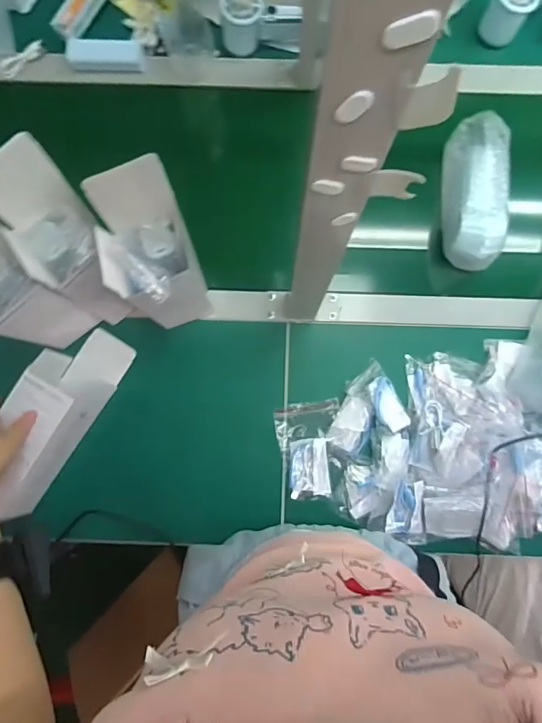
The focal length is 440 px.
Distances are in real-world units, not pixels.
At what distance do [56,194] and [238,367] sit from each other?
35.3 centimetres

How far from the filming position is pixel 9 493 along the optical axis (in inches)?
19.71

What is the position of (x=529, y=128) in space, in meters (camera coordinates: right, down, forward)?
(0.424, -0.381, 0.717)

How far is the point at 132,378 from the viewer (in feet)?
2.079

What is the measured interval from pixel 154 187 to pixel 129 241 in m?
0.069

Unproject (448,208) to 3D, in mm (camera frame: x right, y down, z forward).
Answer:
(240, -207, 593)

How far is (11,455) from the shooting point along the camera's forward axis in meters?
0.498

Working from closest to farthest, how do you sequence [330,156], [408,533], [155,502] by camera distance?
[330,156]
[408,533]
[155,502]

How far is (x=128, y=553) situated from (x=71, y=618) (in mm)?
248

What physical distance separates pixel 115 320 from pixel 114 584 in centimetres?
127.6

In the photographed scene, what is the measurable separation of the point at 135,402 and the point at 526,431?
53.1 centimetres

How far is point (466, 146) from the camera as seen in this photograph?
0.584 meters

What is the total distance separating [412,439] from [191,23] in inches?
25.50

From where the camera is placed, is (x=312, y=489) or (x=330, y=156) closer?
(x=330, y=156)

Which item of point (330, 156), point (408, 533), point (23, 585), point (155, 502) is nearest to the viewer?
point (330, 156)

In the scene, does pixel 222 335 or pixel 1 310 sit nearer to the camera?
pixel 1 310

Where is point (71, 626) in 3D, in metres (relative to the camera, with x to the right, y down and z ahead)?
(-0.644, 0.855, 1.413)

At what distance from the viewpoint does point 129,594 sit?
3.065 feet

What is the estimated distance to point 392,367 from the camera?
25.44 inches

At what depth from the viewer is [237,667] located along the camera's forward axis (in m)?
0.214

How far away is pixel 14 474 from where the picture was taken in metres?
0.499

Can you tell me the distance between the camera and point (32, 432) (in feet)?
1.693
